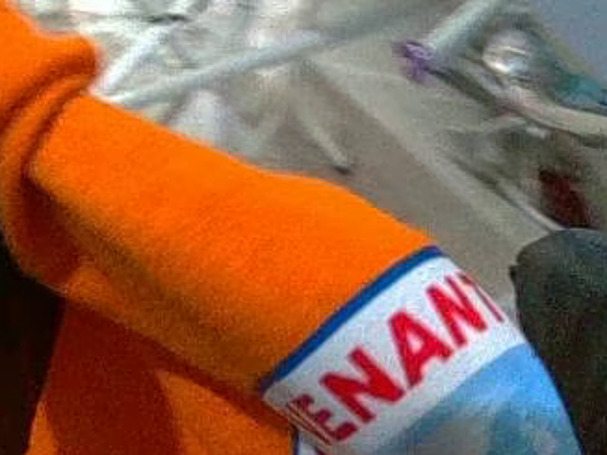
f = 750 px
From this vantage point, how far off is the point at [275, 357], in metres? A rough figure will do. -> 0.07 metres
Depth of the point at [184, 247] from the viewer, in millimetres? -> 70 millimetres
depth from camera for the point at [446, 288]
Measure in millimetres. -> 79 millimetres
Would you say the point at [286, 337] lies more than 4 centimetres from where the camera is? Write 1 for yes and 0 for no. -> 1
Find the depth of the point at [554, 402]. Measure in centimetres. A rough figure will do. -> 8 centimetres
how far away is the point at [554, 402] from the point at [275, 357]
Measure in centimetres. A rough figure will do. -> 3 centimetres
